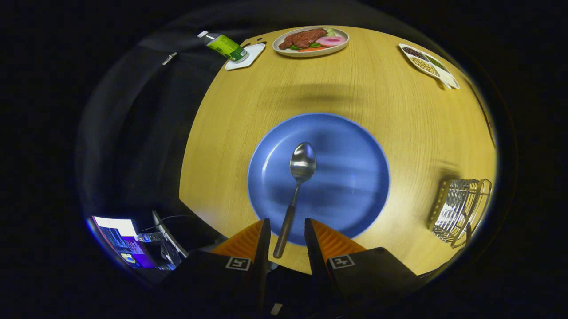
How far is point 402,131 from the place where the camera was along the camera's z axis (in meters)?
0.164

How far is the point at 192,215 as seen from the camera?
26.96 inches

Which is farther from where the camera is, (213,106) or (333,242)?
(213,106)

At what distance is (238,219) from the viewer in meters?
0.276

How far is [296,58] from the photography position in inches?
10.10

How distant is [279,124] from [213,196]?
0.250 m

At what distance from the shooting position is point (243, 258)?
6.6cm

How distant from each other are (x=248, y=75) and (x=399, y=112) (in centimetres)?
36.9

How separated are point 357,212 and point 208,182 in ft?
1.089

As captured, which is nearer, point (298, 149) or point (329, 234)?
point (329, 234)

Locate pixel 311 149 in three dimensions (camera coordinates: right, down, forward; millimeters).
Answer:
(36, -26, 213)

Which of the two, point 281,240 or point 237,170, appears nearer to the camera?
point 281,240

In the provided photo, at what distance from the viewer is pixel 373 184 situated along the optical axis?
16.9 centimetres

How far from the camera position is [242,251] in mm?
80

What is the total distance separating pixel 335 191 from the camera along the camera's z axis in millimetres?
196

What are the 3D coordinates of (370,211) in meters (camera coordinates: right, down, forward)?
(0.111, 0.071, 0.162)

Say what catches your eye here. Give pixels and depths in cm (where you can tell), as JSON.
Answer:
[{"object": "spoon", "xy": [296, 190], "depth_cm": 21.8}, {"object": "bottle", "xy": [224, 45]}, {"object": "bench", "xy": [390, 115], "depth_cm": 17.4}, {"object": "wire cutlery holder", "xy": [461, 208]}, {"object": "blue plate", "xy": [355, 185], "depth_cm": 18.4}, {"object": "divided dish", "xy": [427, 66]}]

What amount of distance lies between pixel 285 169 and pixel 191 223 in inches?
33.86
